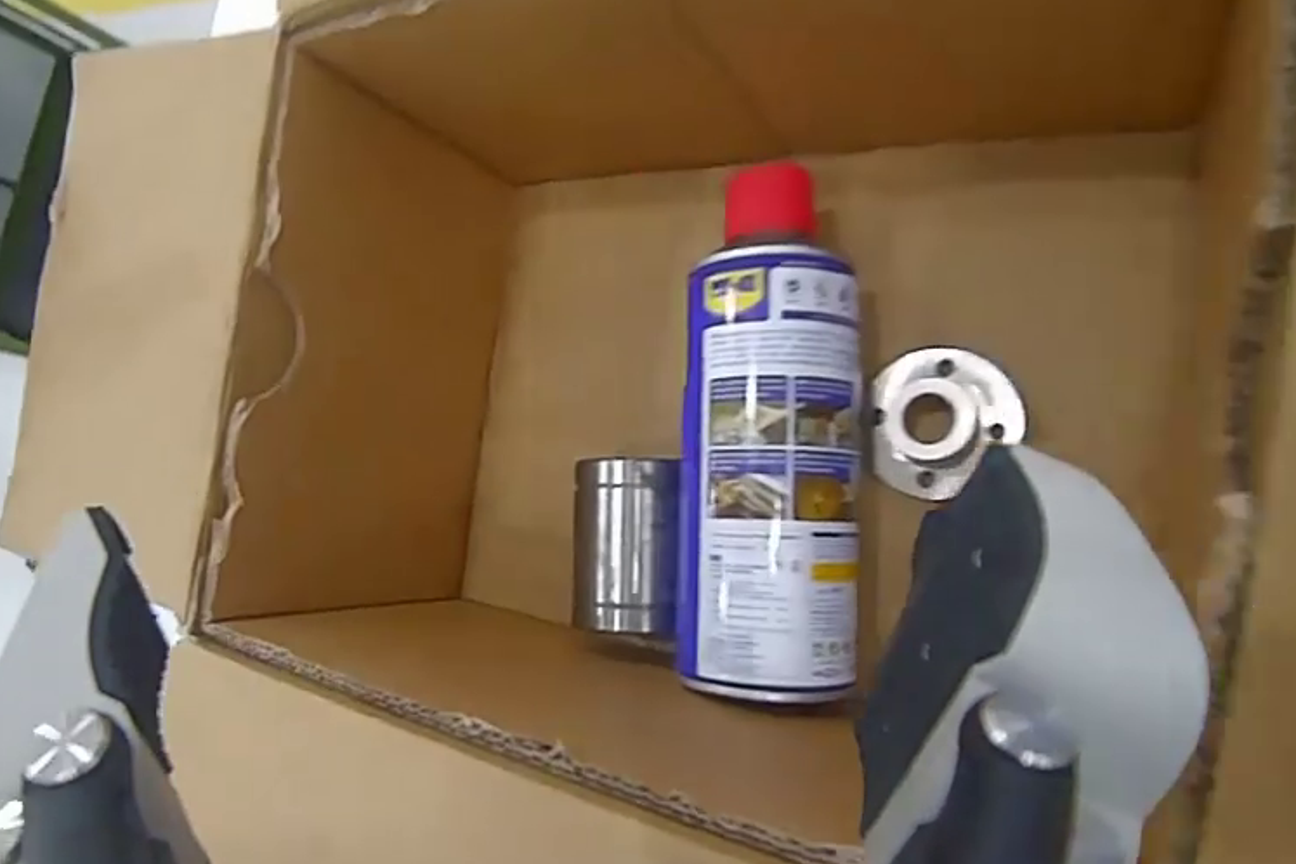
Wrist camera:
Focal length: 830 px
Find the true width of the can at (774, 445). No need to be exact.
~6 cm
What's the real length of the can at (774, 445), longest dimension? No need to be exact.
~20 cm
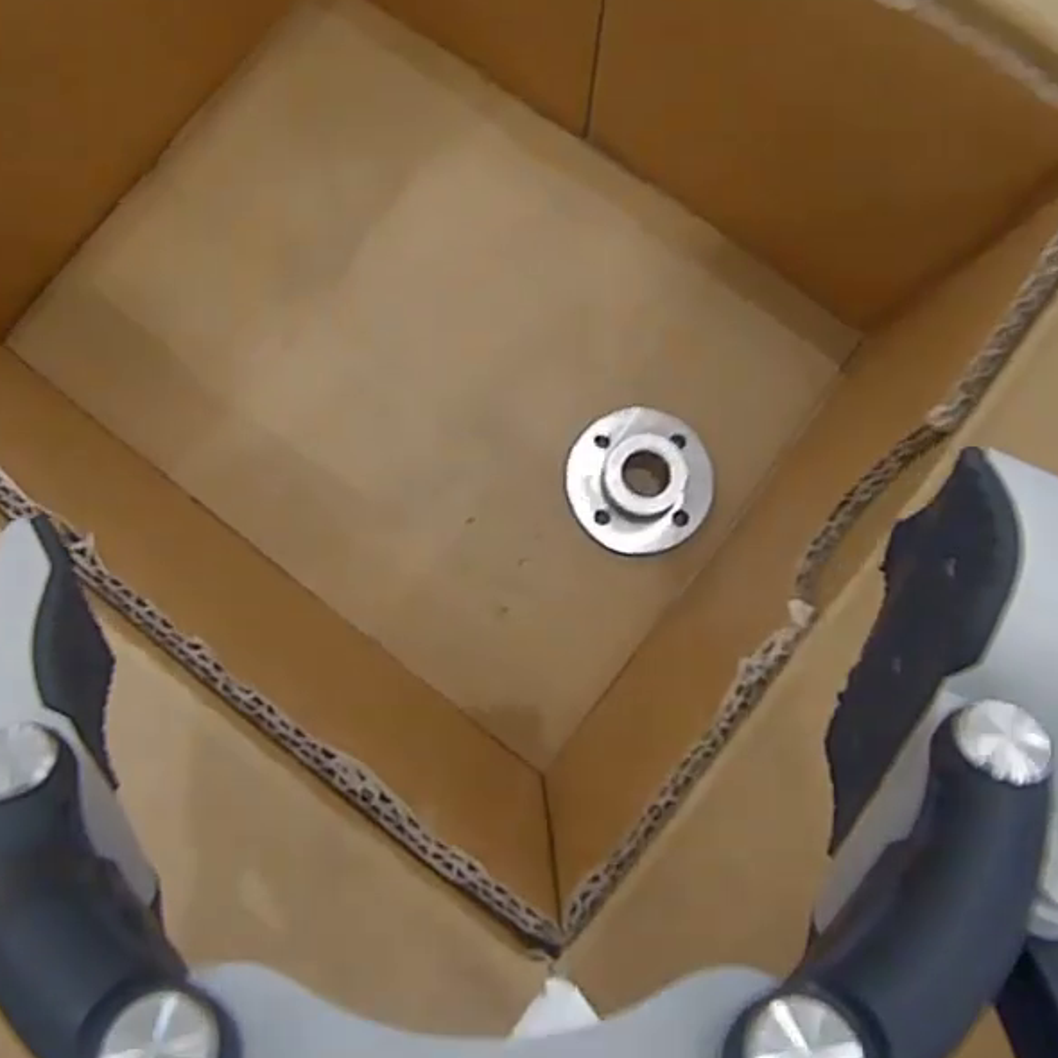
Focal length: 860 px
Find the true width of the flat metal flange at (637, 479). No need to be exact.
~6 cm
